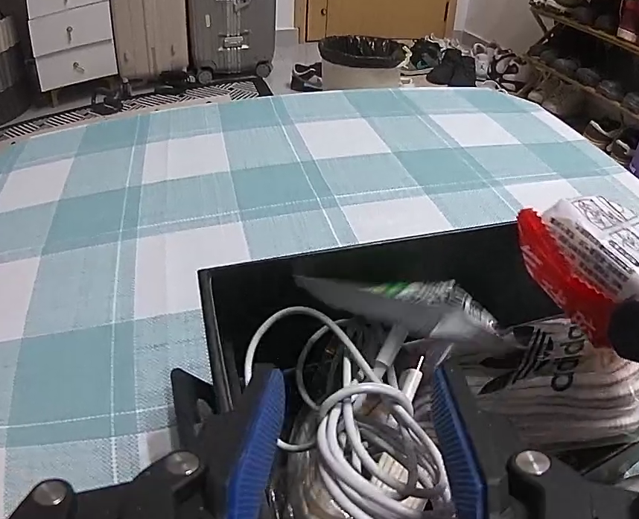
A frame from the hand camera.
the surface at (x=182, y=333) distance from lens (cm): 24.3
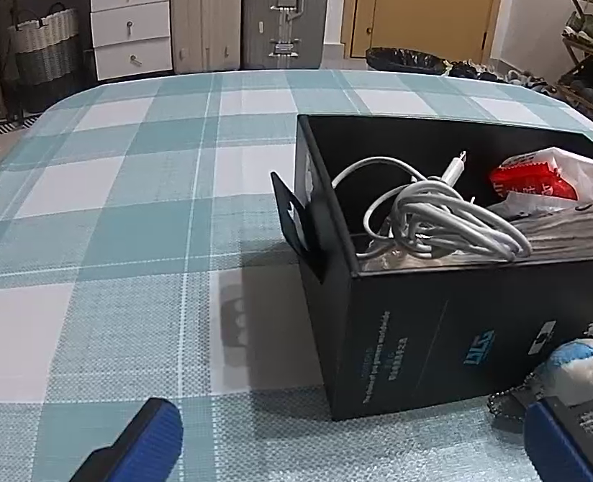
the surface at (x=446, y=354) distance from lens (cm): 14.1
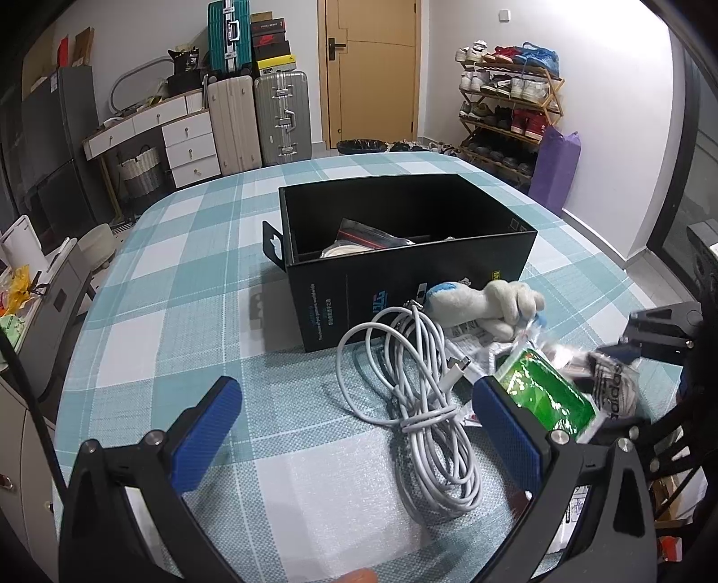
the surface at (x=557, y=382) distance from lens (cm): 12.8
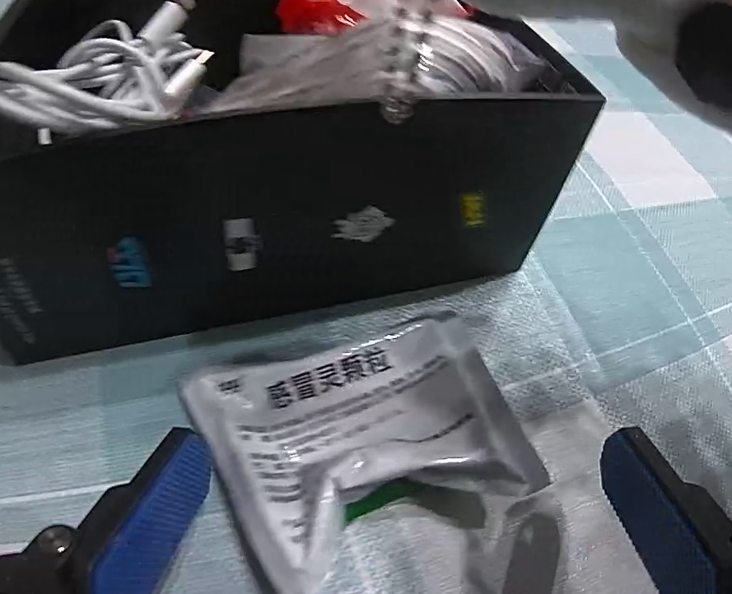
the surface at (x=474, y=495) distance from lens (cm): 12.7
